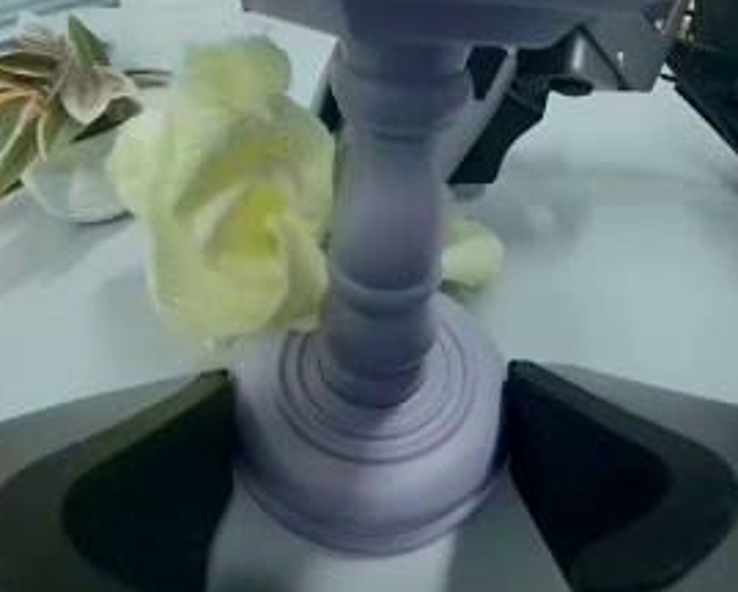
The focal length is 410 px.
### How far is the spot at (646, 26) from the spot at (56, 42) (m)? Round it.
0.24 m.

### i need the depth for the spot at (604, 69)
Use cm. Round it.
12 cm.

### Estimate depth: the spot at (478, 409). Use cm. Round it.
9 cm.

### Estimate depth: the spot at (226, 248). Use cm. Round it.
9 cm.

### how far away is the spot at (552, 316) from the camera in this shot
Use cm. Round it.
15 cm.

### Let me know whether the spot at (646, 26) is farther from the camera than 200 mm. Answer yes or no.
No.

